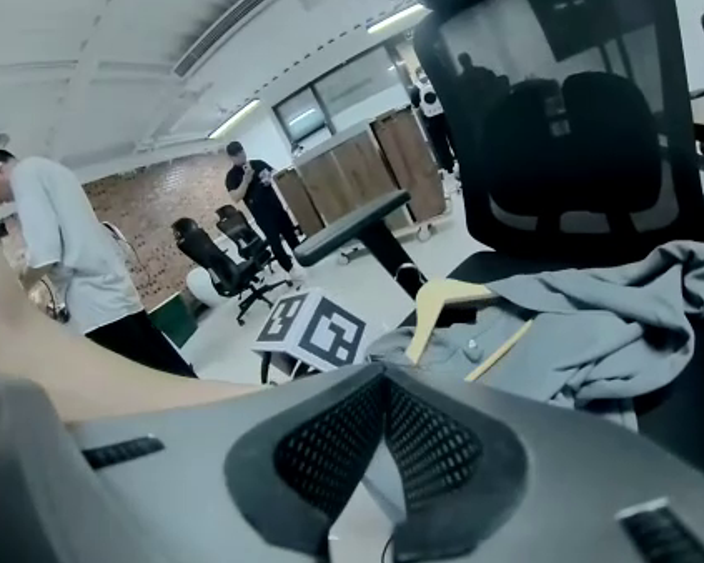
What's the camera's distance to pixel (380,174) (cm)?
169.2 centimeters.
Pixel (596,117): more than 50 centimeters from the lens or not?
No.
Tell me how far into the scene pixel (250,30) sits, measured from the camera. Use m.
1.696 meters.
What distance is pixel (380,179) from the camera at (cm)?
171.5 centimeters.
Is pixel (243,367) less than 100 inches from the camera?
Yes.
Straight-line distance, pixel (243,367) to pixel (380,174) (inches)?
67.8 inches.
